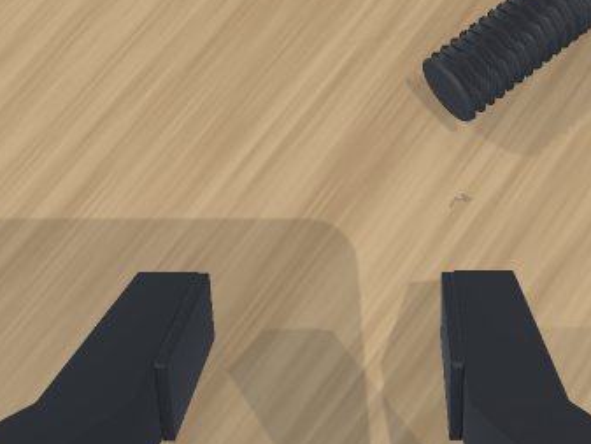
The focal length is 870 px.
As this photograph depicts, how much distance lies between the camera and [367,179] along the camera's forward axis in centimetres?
13.7

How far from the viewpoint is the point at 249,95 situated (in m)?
0.143

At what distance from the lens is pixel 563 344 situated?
12.6cm

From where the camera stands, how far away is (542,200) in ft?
0.434

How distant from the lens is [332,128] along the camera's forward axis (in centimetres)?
14.0

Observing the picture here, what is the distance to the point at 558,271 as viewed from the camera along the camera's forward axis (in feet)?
0.423
